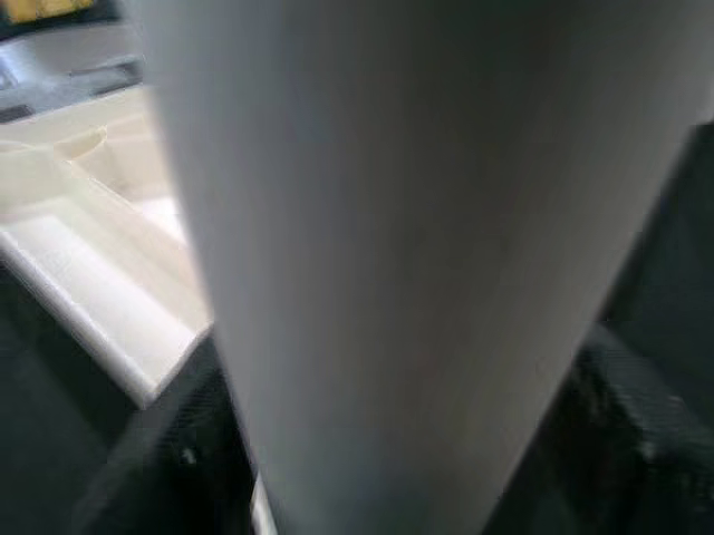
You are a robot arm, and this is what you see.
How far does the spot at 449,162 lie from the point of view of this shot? 4.0 cm
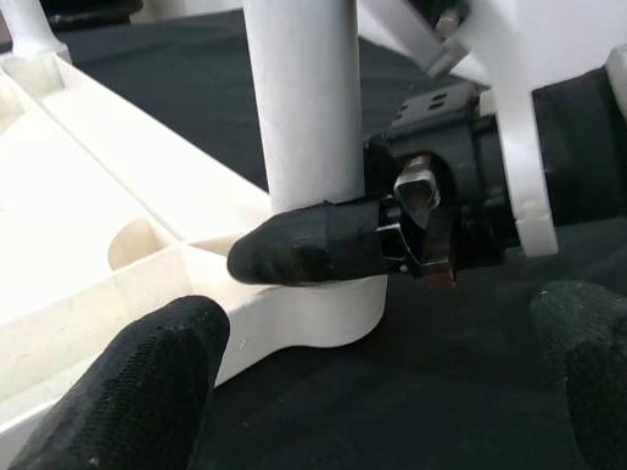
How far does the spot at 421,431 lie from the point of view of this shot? 19.7 cm
